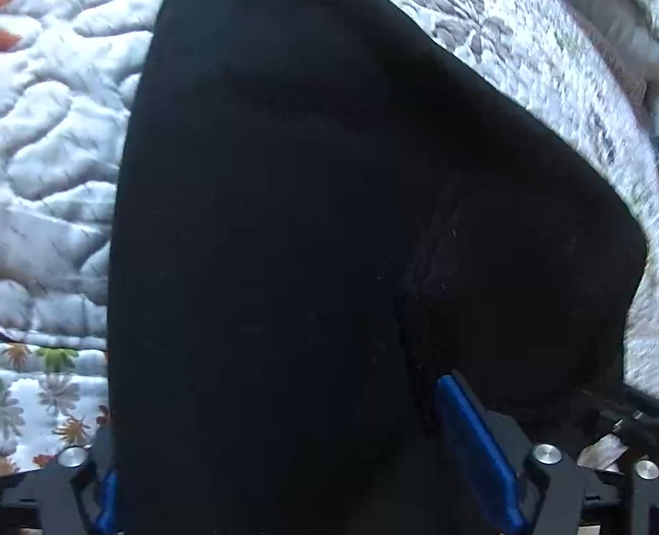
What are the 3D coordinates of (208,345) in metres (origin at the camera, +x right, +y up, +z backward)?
(-0.028, -0.018, -0.086)

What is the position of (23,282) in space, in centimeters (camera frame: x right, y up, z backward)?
(-8.8, -0.4, -8.6)

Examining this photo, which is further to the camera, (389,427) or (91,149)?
(389,427)

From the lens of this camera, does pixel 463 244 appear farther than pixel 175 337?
Yes

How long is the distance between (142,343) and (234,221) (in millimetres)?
36

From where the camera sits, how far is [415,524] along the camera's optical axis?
0.13 metres

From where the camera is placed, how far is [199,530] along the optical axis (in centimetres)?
7.5

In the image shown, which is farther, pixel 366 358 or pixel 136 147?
pixel 366 358

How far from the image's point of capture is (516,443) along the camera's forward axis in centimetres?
7.4

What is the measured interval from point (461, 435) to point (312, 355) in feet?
0.15

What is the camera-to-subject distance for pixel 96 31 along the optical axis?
10.3 centimetres

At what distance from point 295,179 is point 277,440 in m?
0.07

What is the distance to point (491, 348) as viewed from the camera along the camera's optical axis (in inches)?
6.07

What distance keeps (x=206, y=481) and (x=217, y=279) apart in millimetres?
50

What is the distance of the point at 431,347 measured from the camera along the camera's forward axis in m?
0.14

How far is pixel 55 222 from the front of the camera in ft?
0.30

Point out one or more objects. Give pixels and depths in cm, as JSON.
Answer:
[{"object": "black pants", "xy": [342, 235], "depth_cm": 11.4}]

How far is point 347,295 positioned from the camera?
4.51 inches
